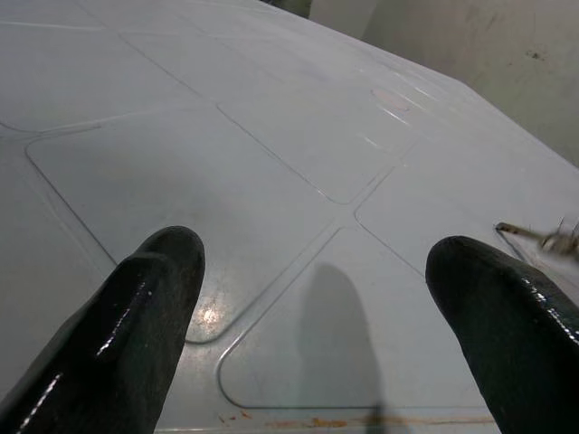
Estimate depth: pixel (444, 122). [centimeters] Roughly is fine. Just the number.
44
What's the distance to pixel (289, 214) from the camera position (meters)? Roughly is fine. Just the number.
0.17
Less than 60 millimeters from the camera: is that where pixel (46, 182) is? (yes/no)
No.
